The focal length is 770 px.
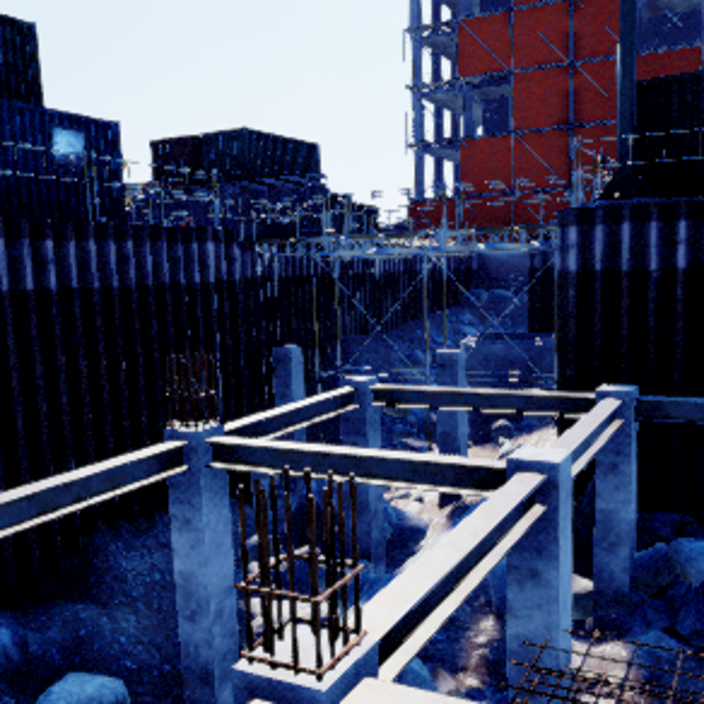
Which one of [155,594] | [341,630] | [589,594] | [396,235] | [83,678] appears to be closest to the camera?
[341,630]

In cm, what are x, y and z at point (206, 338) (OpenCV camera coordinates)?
(-337, -26, 1823)

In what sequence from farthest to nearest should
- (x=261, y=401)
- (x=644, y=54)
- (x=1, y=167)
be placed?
(x=644, y=54)
(x=261, y=401)
(x=1, y=167)

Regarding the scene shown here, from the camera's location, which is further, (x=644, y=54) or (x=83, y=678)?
(x=644, y=54)

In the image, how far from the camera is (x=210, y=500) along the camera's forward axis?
10.9m

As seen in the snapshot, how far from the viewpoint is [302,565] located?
50.6 feet

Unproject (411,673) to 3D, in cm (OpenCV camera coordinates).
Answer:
(93, 499, 1164)

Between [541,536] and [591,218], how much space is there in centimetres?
852

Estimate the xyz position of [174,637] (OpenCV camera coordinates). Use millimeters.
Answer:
(-3146, 5148, 13708)

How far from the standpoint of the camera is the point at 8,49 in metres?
19.3

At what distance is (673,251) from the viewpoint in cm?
1441

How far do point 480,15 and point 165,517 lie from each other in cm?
4756

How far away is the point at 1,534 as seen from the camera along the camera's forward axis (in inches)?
324

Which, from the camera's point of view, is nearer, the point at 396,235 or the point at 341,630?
the point at 341,630

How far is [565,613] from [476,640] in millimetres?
5711

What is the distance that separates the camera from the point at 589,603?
1355cm

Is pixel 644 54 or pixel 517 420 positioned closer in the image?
pixel 517 420

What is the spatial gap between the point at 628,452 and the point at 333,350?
761 inches

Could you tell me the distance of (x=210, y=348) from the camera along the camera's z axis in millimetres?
18281

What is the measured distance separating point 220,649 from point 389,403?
19.1 ft

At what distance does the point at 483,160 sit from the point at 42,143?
4171 cm

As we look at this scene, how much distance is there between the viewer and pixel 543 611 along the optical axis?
8525 millimetres

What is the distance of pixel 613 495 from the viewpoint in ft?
42.4
